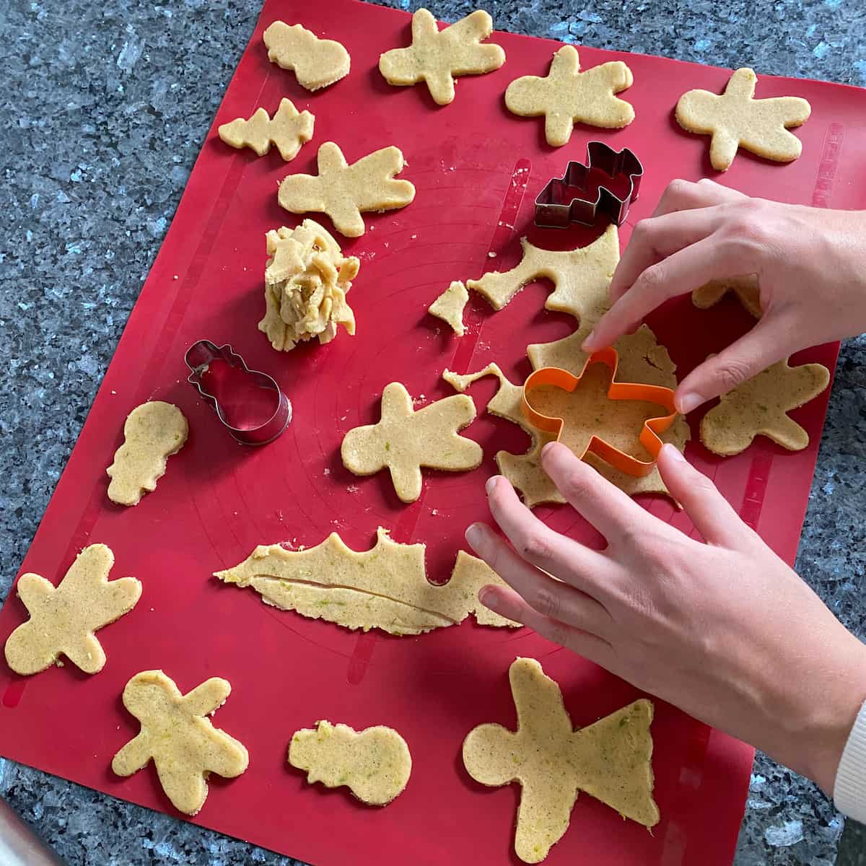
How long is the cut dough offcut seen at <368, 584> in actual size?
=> 16.0 centimeters.
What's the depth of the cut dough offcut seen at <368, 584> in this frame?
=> 67.1 centimeters.
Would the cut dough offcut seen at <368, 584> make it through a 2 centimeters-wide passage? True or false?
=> False.
